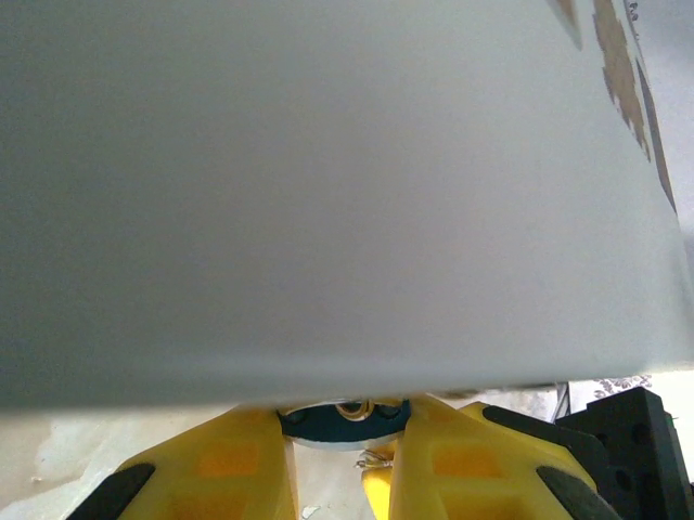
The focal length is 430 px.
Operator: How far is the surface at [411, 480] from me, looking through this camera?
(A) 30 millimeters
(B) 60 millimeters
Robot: B
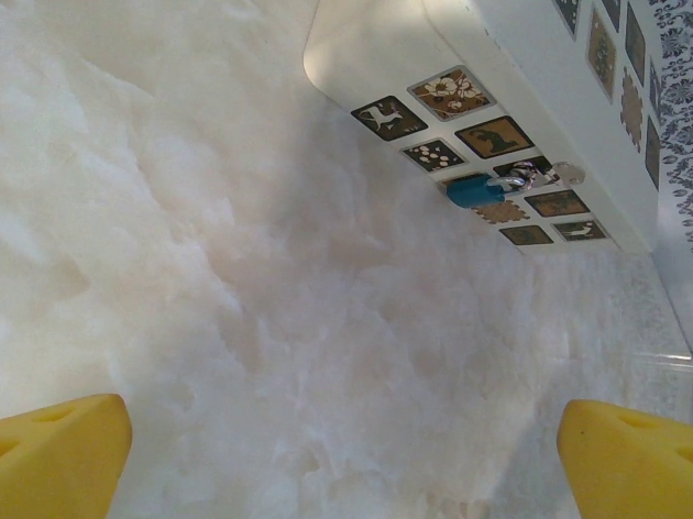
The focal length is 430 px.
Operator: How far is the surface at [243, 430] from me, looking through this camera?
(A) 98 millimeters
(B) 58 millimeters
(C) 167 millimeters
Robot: C
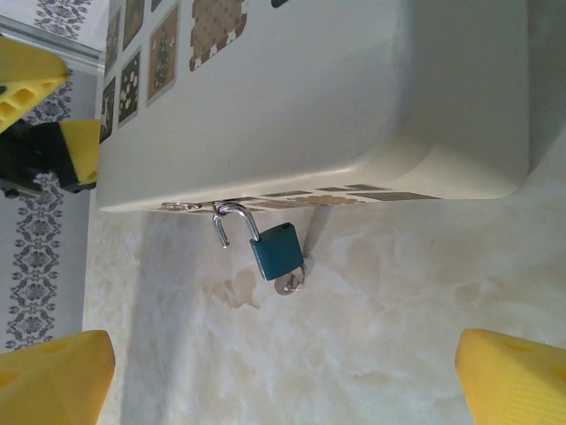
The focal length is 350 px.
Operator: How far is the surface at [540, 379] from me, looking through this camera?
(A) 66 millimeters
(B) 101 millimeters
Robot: A
